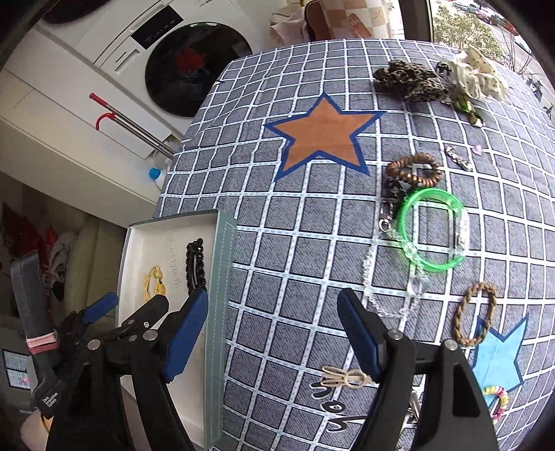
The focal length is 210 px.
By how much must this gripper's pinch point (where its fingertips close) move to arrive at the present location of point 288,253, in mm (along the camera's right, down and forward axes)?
(16, -19, 85)

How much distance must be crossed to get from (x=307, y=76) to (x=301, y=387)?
43.9cm

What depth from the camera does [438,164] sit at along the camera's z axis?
0.539ft

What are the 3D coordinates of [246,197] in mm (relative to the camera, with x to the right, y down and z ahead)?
(-31, -47, 257)

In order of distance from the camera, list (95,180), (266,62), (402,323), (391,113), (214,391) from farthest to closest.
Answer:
1. (95,180)
2. (266,62)
3. (391,113)
4. (214,391)
5. (402,323)

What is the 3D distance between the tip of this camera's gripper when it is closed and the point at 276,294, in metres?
0.081

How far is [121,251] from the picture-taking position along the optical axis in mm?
1161

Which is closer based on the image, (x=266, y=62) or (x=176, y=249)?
(x=176, y=249)

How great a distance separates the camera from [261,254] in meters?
0.227

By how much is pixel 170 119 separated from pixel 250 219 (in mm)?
981

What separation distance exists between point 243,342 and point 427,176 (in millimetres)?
262

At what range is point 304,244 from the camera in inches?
8.27

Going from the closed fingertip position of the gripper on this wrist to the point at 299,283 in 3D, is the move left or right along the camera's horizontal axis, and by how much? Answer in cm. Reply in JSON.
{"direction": "right", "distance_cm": 2.6}

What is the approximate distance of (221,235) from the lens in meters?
0.221

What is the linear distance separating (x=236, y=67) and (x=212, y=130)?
23.4 centimetres

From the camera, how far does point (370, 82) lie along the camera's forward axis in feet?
0.762

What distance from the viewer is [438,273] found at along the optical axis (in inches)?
5.78

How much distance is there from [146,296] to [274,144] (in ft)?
0.961

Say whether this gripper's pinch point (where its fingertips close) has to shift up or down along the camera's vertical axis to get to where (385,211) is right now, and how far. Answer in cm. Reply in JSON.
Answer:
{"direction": "up", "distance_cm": 6.1}

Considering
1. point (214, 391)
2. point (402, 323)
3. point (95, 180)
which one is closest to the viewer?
point (402, 323)

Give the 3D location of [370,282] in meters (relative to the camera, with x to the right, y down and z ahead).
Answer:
(0.088, 0.040, 0.173)

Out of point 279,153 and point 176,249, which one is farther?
point 176,249

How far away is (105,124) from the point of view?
0.707 metres

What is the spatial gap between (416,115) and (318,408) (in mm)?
348

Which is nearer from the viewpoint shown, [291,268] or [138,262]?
[291,268]

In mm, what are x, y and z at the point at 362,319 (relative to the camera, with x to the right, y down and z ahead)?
(39, 36, 81)

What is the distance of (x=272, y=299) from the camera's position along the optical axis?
0.681 feet
